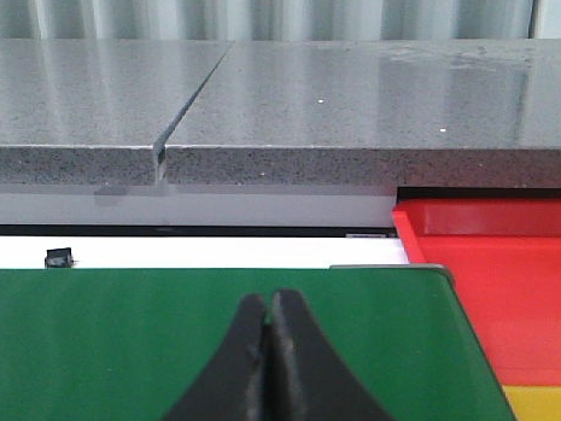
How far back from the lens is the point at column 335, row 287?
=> approximately 0.368 m
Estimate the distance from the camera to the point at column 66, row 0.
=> approximately 1.104 m
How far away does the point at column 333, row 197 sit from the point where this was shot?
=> approximately 0.569 m
